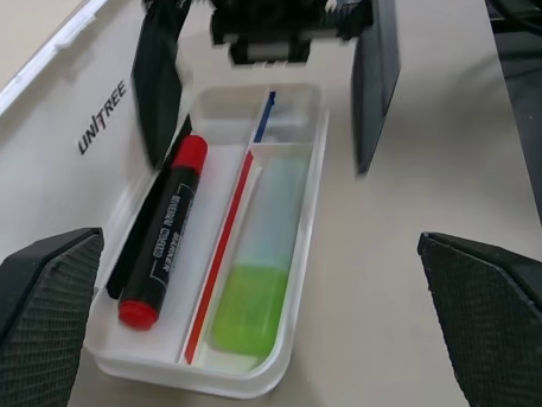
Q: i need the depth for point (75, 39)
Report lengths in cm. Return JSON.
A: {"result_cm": 18.3}
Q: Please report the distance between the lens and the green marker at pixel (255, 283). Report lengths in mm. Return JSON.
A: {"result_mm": 187}
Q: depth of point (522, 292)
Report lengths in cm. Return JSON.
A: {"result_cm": 7.2}
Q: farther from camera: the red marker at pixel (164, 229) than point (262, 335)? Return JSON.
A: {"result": true}
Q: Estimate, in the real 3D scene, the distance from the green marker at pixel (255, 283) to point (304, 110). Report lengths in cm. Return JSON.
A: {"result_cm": 13.3}
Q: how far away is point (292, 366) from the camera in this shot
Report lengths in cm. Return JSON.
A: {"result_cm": 18.1}
